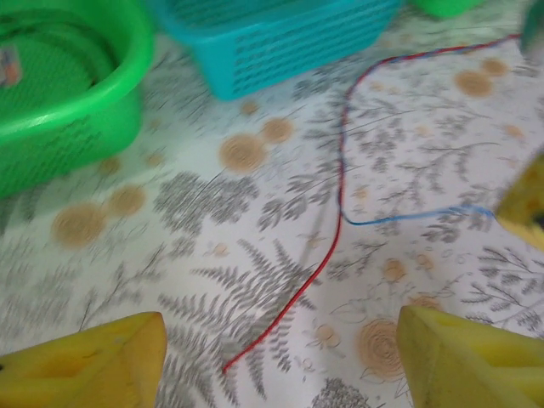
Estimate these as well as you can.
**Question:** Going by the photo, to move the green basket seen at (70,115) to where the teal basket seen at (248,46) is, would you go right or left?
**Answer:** right

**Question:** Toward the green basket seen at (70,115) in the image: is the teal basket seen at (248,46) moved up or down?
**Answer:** down

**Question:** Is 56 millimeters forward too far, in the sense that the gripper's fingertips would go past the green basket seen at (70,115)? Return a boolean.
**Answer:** False

